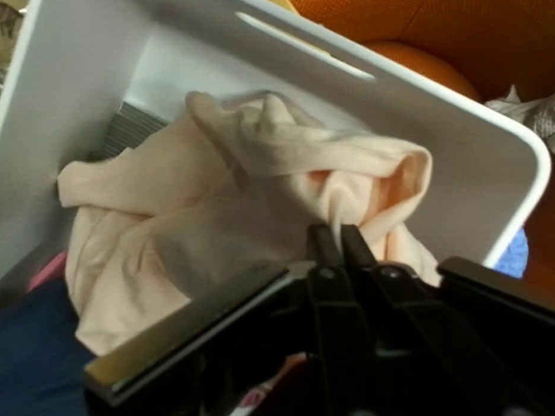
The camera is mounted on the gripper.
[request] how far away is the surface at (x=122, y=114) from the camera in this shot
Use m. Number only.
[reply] 0.383
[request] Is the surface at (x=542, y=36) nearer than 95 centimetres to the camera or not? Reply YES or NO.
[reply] YES.
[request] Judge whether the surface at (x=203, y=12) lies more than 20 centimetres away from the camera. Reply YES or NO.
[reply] YES.
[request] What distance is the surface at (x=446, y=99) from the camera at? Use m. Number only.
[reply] 0.229
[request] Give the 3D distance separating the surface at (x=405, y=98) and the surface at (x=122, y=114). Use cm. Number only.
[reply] 24.4
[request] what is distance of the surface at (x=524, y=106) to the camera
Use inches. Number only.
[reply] 22.9
